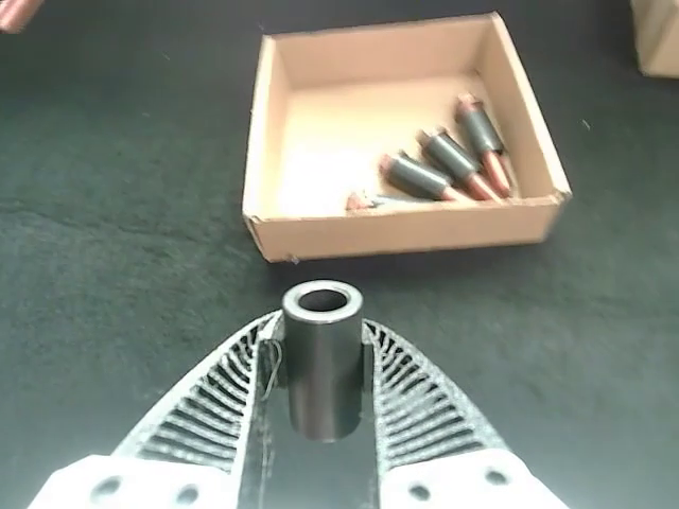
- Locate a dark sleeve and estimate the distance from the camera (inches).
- x=323, y=365, 4.5 inches
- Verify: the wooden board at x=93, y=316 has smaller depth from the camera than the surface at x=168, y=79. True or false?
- No wooden board in view
